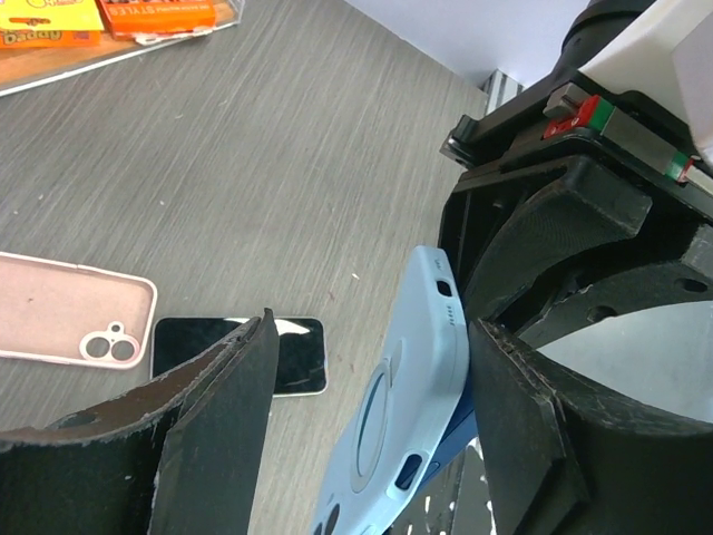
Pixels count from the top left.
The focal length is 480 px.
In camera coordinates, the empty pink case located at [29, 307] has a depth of 0.38 m.
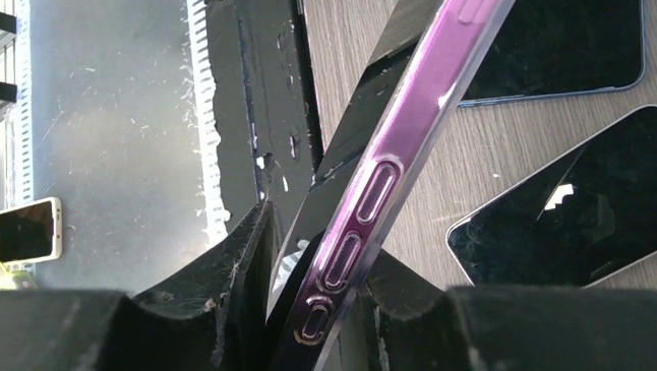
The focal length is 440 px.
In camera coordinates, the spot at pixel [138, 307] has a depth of 0.04 m.
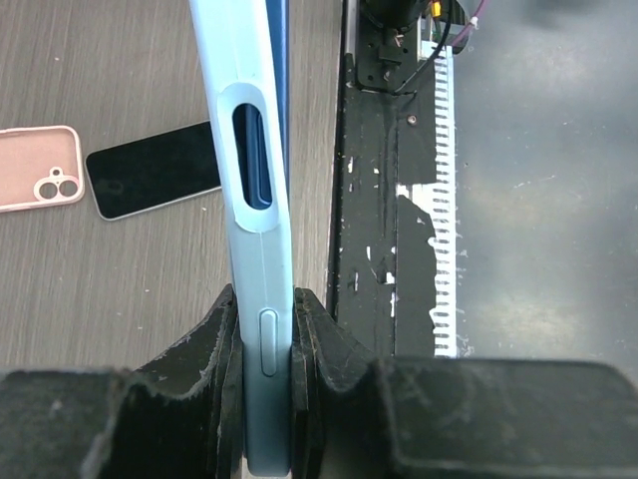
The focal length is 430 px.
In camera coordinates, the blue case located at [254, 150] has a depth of 0.08 m.
